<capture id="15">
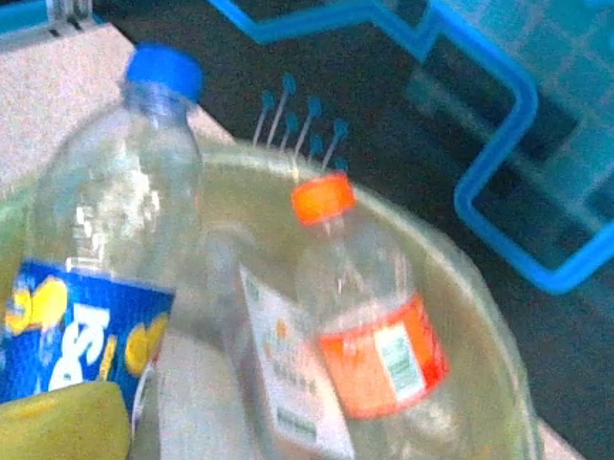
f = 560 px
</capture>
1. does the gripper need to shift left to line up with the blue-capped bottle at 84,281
yes
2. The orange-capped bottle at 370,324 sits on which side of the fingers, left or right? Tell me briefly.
My answer: left.
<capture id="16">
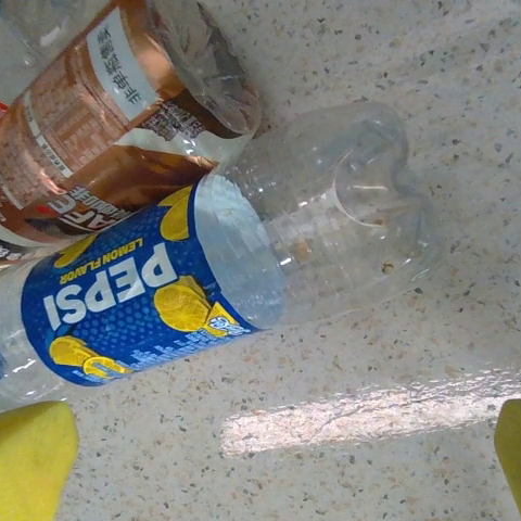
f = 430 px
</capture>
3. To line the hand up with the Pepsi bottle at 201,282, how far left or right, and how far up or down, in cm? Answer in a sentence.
The offset is 2.4 centimetres to the left and 1.3 centimetres up.
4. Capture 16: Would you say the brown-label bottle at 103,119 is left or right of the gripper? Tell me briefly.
Should be left.
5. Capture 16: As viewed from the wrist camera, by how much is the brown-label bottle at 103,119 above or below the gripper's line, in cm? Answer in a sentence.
Go 5.5 centimetres up.
